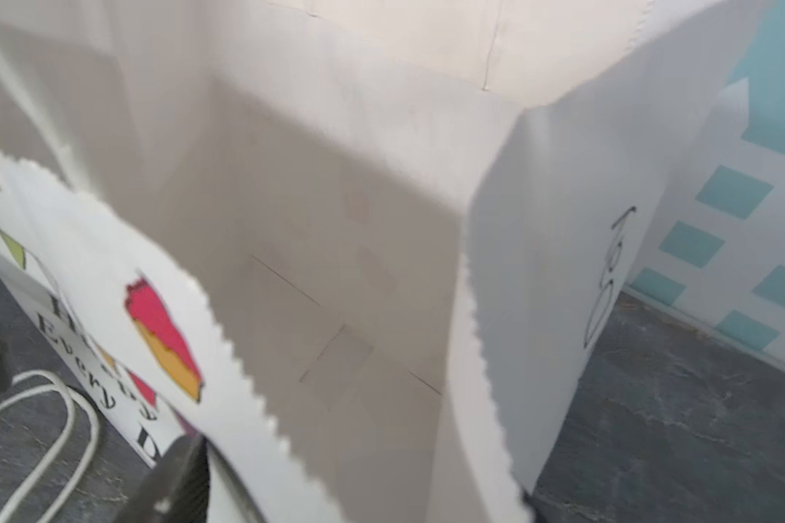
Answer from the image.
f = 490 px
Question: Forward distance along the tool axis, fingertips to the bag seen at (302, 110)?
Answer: 16 cm ahead.

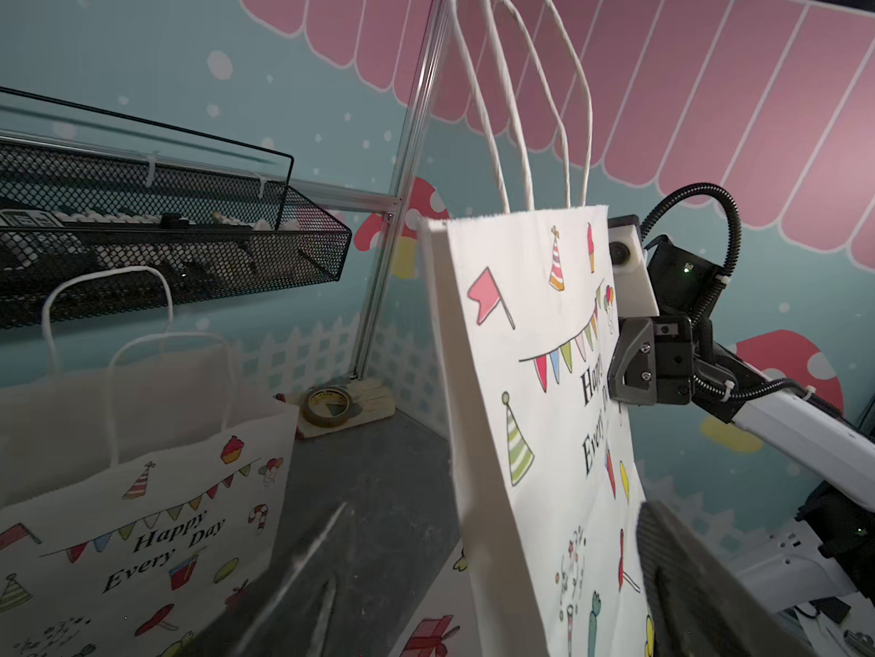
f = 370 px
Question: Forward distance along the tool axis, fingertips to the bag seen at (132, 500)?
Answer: 13 cm ahead.

